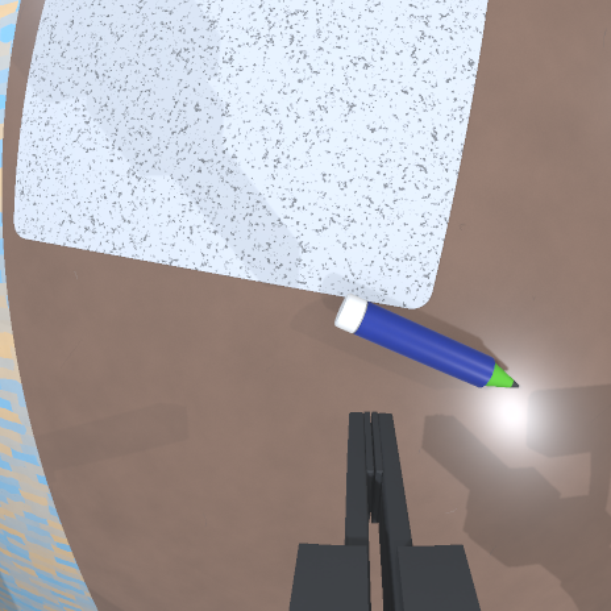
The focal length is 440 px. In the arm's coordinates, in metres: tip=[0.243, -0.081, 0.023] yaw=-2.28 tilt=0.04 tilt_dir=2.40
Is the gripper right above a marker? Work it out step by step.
Marker: at (420, 344)
Going straight down, the gripper lands at: (365, 360)
Gap right in the picture ≈ 0.025 m
Gap up in the picture ≈ 0.018 m
Picture right, in the arm's axes = (cos(yaw), sin(yaw)) = (cos(-2.28), sin(-2.28)) = (-0.651, -0.759)
Picture up, in the arm's axes = (-sin(yaw), cos(yaw)) = (0.759, -0.651)
Move = gap right * picture right + gap up * picture up = 0.025 * (-0.651, -0.759) + 0.018 * (0.759, -0.651) = (-0.003, -0.031) m
New position = tip + move = (0.243, -0.081) + (-0.003, -0.031) = (0.240, -0.112) m
Length of the move = sqrt((-0.003)^2 + (-0.031)^2) = 0.031 m
Lined up (within 0.02 m)? 0.031 >= 0.02, so no
